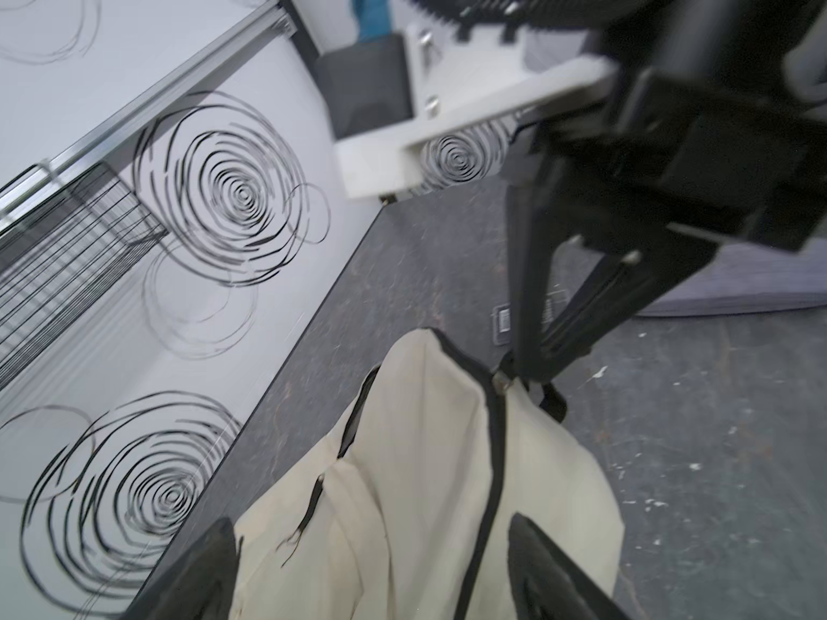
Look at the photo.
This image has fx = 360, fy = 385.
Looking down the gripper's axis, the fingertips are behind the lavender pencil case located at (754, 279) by 22.3 centimeters.
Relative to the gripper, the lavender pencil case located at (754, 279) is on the right.
